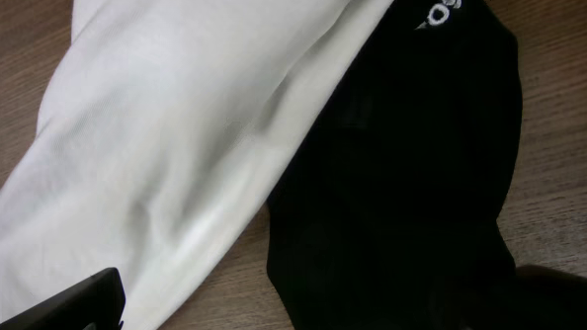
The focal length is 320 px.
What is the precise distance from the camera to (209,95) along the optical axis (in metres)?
0.17

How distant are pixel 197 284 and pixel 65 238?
92mm

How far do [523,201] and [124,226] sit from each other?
0.734 ft

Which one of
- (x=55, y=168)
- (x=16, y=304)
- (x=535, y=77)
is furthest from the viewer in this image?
(x=16, y=304)

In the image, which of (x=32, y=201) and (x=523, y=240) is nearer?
(x=523, y=240)

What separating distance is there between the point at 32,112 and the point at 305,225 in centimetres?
19.2

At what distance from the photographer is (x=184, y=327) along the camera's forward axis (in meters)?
0.21

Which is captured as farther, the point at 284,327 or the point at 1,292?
the point at 1,292

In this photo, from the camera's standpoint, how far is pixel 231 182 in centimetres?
17.9

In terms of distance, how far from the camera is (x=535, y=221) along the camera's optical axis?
0.17 metres

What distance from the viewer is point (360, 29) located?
0.515 ft

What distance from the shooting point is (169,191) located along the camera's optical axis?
0.598 feet

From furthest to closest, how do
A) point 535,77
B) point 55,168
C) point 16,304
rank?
point 16,304 → point 55,168 → point 535,77

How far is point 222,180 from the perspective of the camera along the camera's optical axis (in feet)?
0.59

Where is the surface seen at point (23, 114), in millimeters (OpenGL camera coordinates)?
(-178, 34, -203)

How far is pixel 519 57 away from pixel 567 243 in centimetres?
9.8

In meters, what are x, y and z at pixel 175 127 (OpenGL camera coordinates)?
(-0.064, 0.020, -0.171)

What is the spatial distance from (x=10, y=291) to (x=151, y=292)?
0.11m

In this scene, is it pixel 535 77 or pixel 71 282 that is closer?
pixel 535 77

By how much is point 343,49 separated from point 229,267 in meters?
0.14

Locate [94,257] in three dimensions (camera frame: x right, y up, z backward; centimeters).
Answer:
(-12.8, -5.9, -19.9)

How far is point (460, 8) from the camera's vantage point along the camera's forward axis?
144 mm

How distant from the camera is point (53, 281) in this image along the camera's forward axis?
20.8cm
